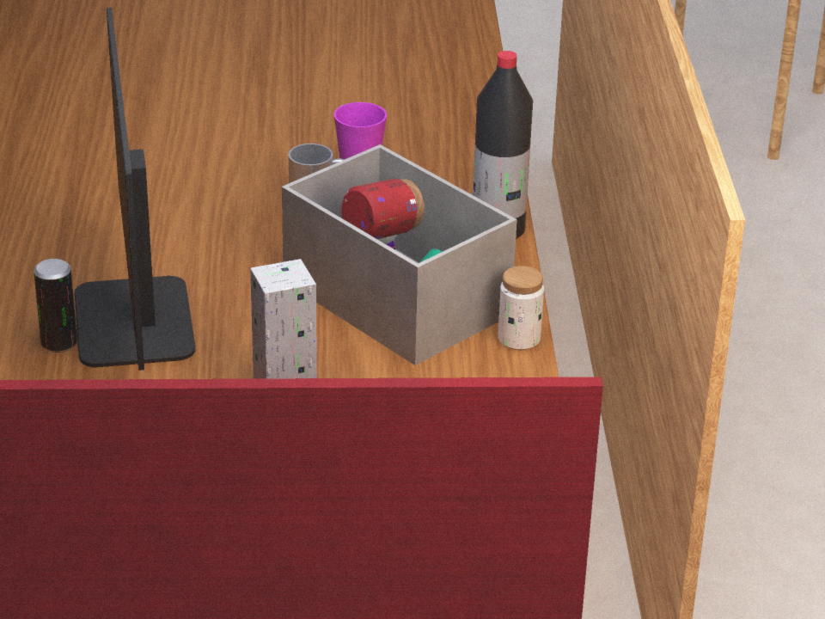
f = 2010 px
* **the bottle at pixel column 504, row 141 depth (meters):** 3.13
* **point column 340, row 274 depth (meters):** 3.00
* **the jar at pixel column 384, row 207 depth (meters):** 2.97
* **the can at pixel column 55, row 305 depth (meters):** 2.90
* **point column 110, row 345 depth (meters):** 2.95
